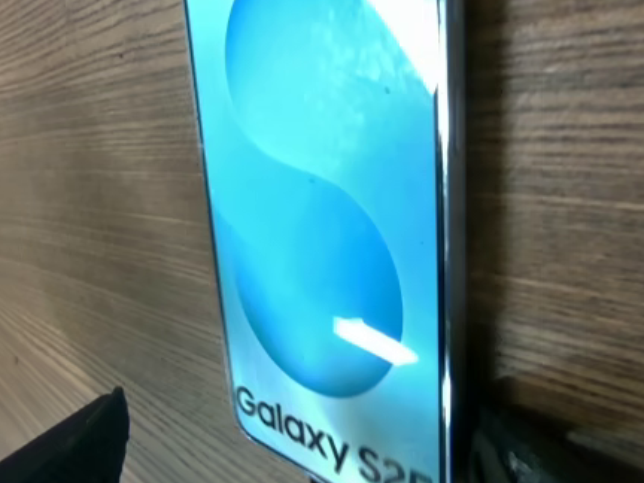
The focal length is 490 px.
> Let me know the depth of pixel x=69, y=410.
26.0 cm
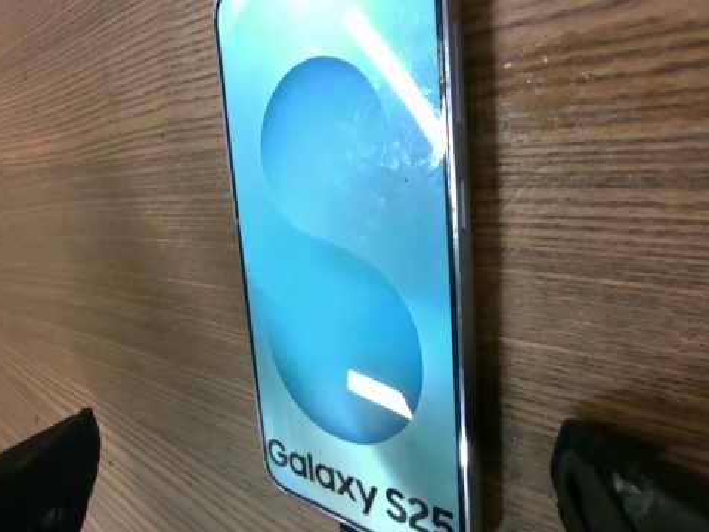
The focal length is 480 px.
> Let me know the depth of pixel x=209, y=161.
15.1 cm
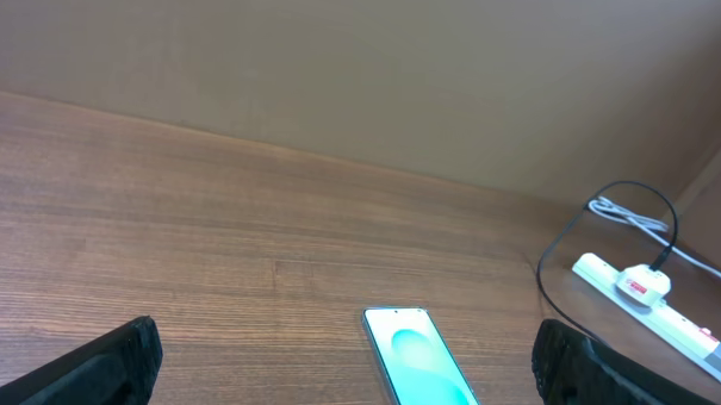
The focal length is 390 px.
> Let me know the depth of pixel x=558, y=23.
61.8 cm
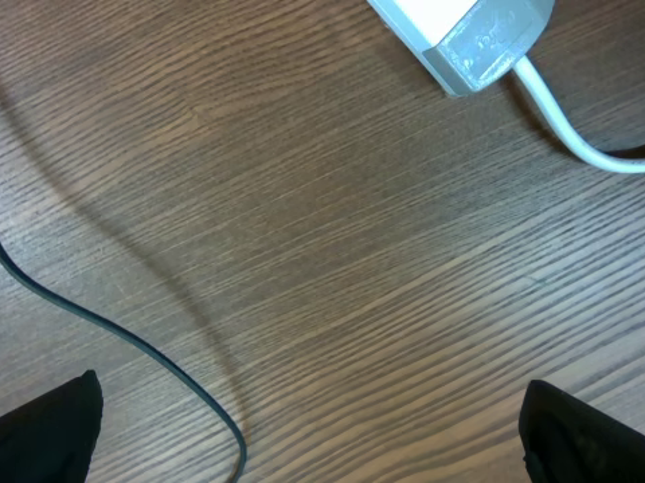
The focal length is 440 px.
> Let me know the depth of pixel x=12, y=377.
22.3 cm
